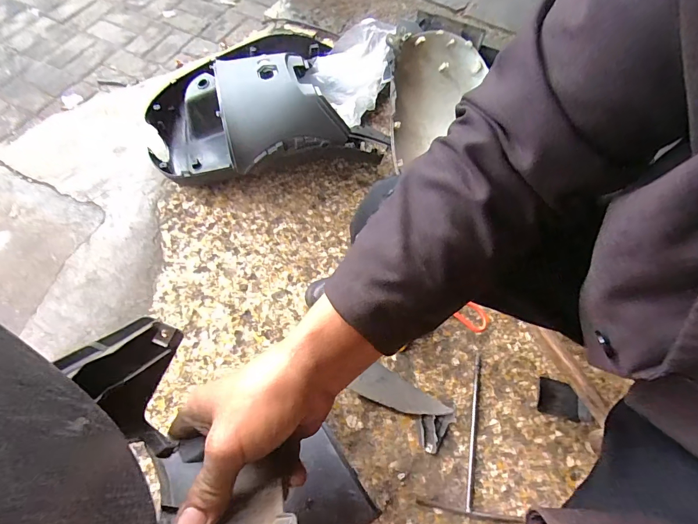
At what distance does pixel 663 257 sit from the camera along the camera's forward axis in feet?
0.581

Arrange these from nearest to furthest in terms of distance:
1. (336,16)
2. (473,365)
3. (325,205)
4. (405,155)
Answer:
(473,365) < (405,155) < (325,205) < (336,16)

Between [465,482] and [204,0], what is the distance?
1.924 meters

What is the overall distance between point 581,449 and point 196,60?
1656mm

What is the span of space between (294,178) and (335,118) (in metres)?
0.199

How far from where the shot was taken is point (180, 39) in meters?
1.451

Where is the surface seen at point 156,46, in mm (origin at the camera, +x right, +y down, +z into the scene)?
(-737, -824, 1410)

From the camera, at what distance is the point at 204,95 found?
0.907m

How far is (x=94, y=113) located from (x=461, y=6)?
1264 millimetres

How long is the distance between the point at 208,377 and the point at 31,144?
40.20 inches

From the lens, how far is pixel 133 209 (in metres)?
0.914

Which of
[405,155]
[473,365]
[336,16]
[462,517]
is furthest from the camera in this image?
[336,16]

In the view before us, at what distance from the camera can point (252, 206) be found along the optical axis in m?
0.922

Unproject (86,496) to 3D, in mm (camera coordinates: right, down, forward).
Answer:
(-130, 116, 182)

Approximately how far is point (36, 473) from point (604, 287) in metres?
0.312

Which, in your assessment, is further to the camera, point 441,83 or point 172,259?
point 441,83

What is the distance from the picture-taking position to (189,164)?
941 mm

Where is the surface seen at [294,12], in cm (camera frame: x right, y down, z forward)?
(-18.5, -85.0, 125.4)

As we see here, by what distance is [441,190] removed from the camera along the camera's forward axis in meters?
0.255

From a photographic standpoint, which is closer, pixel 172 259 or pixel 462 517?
pixel 462 517

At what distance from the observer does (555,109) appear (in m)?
0.205

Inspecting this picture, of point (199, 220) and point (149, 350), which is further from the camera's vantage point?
point (199, 220)

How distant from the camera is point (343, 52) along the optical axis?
3.073 ft
